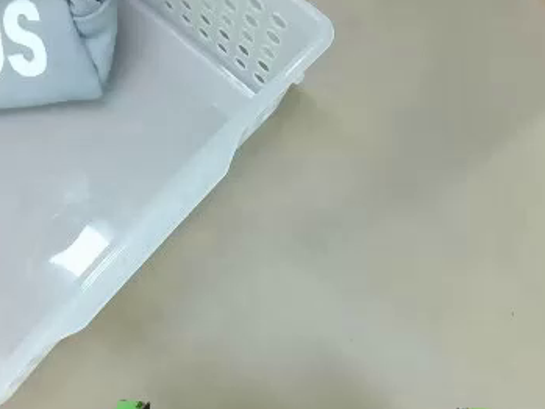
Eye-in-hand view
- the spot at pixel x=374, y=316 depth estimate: 259 mm
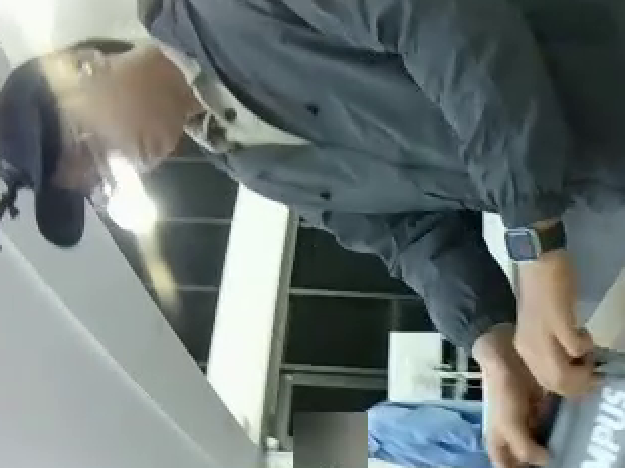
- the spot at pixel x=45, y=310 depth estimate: 2715 mm
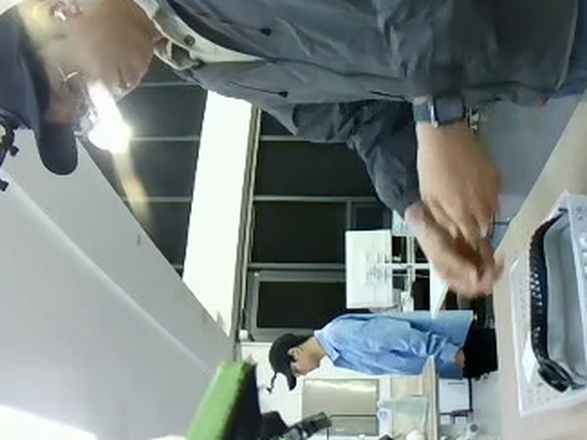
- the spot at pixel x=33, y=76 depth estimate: 781 mm
